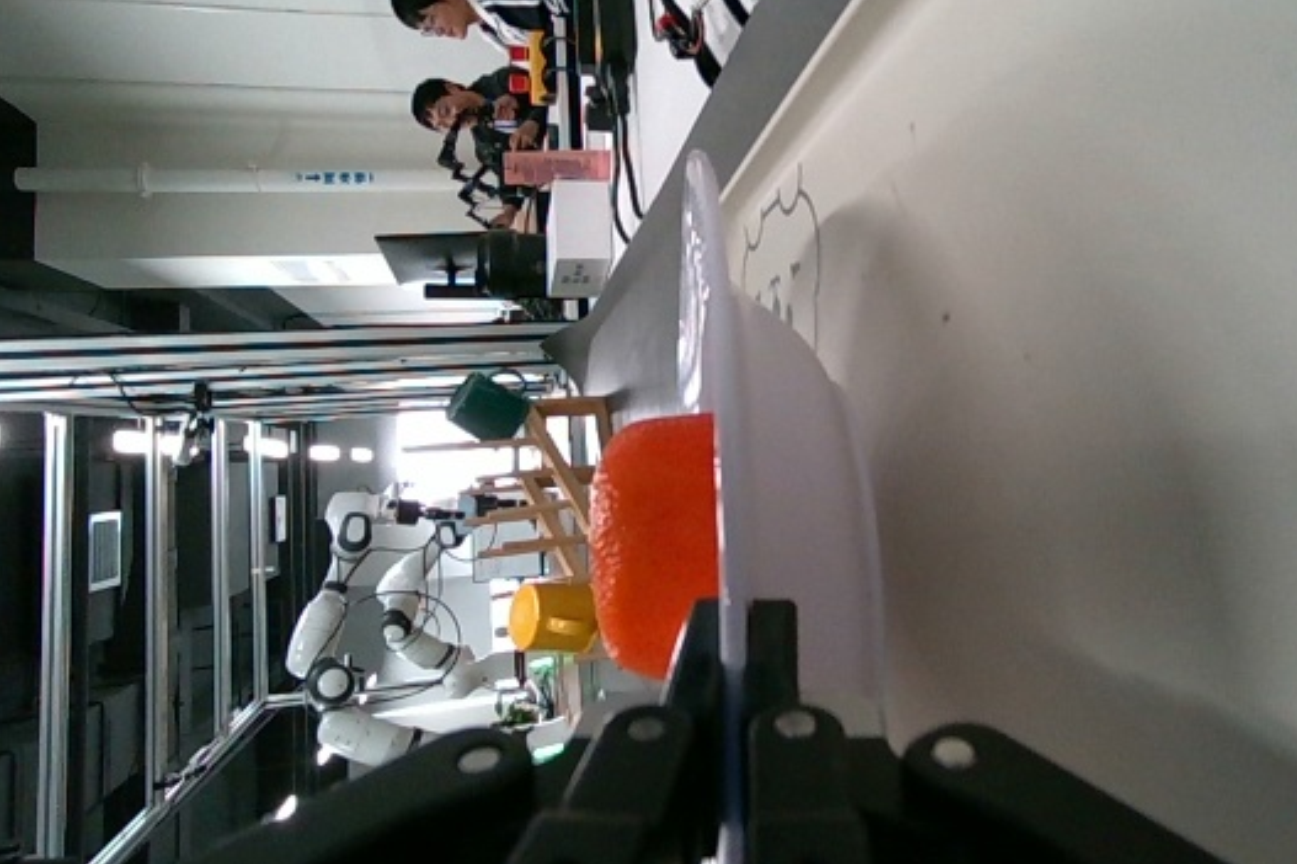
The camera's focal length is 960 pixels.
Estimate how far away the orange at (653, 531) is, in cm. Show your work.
Real size ≈ 5.7 cm
Edges: (653, 419), (653, 678)
Apparent size = 678 − 419 = 259 px
Depth = focal length × real size / apparent size = 960 × 5.7 / 259 = 21.1 cm
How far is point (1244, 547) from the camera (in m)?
0.129
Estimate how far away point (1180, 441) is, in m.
0.142
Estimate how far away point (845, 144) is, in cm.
27.8
